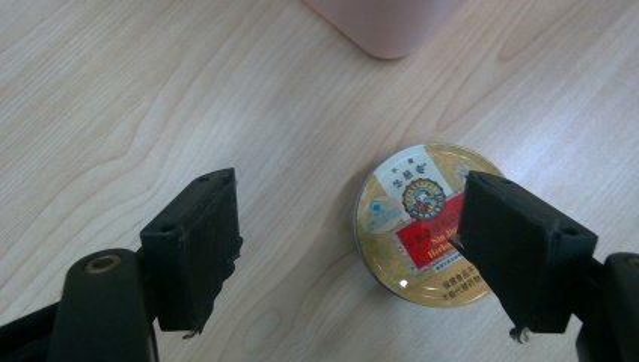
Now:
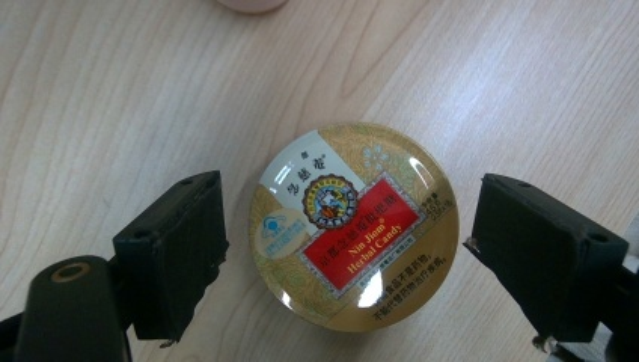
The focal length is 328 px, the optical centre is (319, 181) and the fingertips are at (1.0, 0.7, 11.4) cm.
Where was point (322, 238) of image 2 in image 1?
[412, 225]
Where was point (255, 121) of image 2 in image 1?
[367, 134]
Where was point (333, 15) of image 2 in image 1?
[440, 71]
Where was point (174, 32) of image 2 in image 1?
[320, 62]
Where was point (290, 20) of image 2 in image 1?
[407, 68]
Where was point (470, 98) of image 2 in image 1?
[540, 150]
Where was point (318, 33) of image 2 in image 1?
[427, 81]
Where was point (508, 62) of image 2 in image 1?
[574, 128]
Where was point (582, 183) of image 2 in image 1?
[631, 236]
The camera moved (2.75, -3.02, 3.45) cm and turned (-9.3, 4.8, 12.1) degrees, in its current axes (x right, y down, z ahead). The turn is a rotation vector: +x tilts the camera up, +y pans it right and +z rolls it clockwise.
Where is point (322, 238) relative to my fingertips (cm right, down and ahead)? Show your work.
Same point in image 1: (412, 225)
Lens distortion: small
Corrected for the turn = (412, 225) rotated by (9.3, -4.8, -12.1) degrees = (384, 154)
Disparity in y = 154 - 238 = -84 px
Pixels from centre = 154 - 181 = -27 px
Depth = (focal length × move down - pixels from centre × move ahead) / disparity = (328 × (-3.02) - (-27) × 3.45) / (-84) = (-990.56 - (-93.15)) / (-84) = -897.41 / (-84) = 10.7 cm
Right of the camera = (x - centre x) × depth / focal length = (322 - 319) × 10.7 / 328 = 0.1 cm
Down from the camera = (y - centre y) × depth / focal length = (238 - 181) × 10.7 / 328 = 1.9 cm
Offset = (right, down, depth) - fingertips = (0.1, 1.9, 10.7) - (1.0, 0.7, 11.4) = (-0.9, 1.2, -0.7) cm
Would the fingertips close on that exact spot? yes
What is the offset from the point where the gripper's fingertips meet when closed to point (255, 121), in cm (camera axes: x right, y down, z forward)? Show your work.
Same point in image 1: (367, 134)
Lens distortion: small
Corrected for the turn = (367, 134) rotated by (9.3, -4.8, -12.1) degrees = (324, 72)
Disparity in x = 324 - 255 = 69 px
Pixels from centre = 324 - 319 = 5 px
Depth = (focal length × move right - pixels from centre × move ahead) / disparity = (328 × 2.75 - 5 × 3.45) / 69 = (902 - 17.25) / 69 = 884.75 / 69 = 12.8 cm
Right of the camera = (x - centre x) × depth / focal length = (255 - 319) × 12.8 / 328 = -2.5 cm
Down from the camera = (y - centre y) × depth / focal length = (121 - 181) × 12.8 / 328 = -2.3 cm
Offset = (right, down, depth) - fingertips = (-2.5, -2.3, 12.8) - (1.0, 0.7, 11.4) = (-3.5, -3.0, 1.4) cm
Would the fingertips close on that exact spot? no
